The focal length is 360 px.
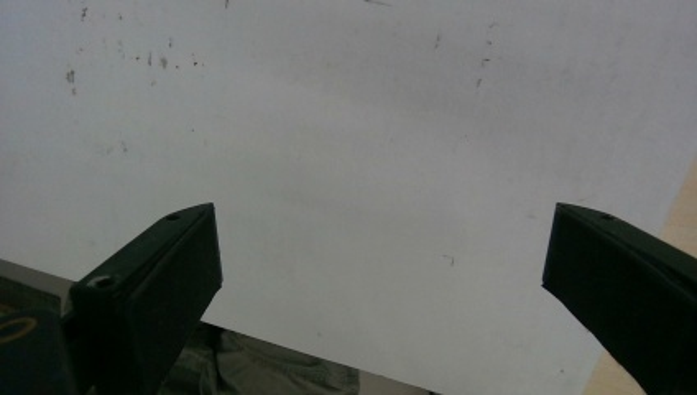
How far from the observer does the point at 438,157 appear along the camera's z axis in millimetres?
208

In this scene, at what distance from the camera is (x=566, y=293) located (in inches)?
3.54

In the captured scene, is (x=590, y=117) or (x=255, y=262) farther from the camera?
(x=255, y=262)

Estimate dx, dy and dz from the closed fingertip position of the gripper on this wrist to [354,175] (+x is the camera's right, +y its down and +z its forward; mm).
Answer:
(-5, -20, 108)

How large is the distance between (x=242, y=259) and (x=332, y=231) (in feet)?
0.232

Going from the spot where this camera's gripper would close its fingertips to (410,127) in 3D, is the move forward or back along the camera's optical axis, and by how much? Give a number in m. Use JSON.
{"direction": "forward", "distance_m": 0.095}

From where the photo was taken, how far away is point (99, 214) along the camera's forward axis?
268 millimetres

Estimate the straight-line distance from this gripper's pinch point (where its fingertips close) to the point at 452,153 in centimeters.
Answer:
11.2

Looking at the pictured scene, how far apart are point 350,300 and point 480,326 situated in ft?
0.281

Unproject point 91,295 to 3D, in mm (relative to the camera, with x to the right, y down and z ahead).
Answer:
(-41, 16, 57)

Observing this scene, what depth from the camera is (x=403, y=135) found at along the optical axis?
20.9 centimetres

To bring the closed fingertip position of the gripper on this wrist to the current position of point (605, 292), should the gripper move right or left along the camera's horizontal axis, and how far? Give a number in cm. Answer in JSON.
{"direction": "right", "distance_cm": 4.7}

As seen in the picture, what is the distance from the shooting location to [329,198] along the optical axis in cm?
22.8

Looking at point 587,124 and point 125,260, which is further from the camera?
point 587,124

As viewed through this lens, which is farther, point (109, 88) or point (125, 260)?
point (109, 88)

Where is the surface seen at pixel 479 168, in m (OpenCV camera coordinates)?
(0.076, -0.016, 0.206)

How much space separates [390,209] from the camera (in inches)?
8.74

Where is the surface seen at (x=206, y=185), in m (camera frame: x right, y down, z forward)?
(-0.096, -0.008, 0.243)

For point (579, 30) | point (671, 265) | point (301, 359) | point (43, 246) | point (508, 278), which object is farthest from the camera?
point (301, 359)

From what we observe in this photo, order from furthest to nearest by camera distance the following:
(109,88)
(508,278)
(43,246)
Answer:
(43,246) > (109,88) > (508,278)

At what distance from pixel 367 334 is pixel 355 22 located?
199 millimetres

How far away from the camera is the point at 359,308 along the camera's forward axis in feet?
0.798

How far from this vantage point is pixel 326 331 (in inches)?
9.96

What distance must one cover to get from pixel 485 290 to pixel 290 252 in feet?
0.422

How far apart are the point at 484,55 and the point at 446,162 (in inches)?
2.38

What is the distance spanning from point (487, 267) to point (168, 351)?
192 millimetres

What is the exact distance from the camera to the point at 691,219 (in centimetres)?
20.5
